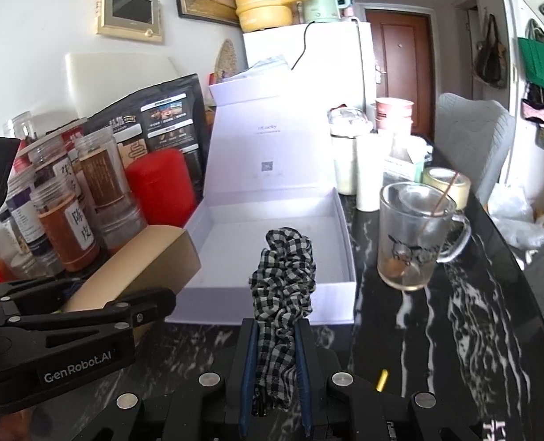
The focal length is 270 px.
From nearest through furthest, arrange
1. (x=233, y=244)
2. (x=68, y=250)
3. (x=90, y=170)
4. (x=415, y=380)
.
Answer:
(x=415, y=380)
(x=68, y=250)
(x=90, y=170)
(x=233, y=244)

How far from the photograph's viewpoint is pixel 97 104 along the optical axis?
1.471 ft

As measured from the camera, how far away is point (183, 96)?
1.485 ft

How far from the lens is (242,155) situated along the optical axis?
476 mm

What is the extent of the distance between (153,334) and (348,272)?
23.9cm

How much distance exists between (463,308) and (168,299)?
0.31 meters

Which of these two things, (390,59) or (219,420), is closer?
(219,420)

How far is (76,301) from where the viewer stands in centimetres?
13.4

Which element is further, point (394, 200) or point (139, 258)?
point (394, 200)

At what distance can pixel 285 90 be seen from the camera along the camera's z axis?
1.673 feet

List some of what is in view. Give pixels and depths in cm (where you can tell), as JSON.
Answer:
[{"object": "black-and-white checked scrunchie", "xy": [284, 280], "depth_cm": 13.0}, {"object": "white box", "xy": [343, 240]}, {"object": "black marble table", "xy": [480, 329], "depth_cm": 21.8}, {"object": "glass mug", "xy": [414, 236]}]

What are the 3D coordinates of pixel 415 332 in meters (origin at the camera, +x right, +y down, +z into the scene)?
(0.151, 0.113, 0.239)

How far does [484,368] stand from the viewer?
17.8 centimetres

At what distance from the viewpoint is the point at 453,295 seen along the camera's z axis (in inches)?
10.57

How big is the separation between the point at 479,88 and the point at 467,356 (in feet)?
9.44

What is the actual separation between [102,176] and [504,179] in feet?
7.24

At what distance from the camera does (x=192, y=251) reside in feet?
0.63

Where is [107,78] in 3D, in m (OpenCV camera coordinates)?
(-0.359, -0.327, 0.464)
